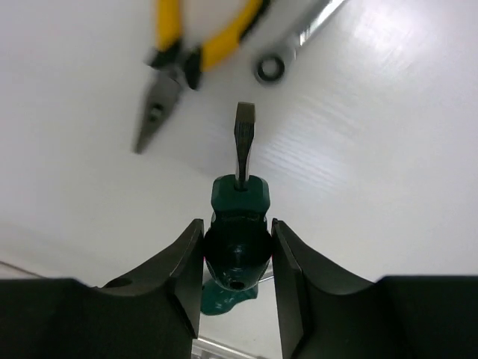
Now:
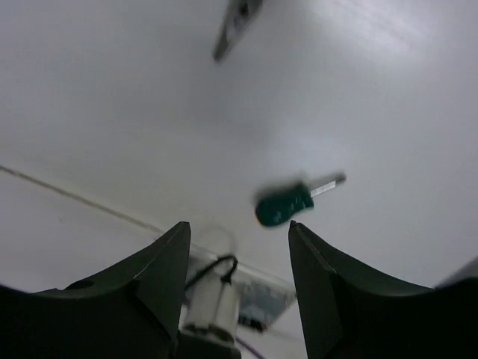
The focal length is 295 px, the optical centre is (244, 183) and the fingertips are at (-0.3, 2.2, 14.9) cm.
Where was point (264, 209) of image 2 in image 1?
[203, 300]
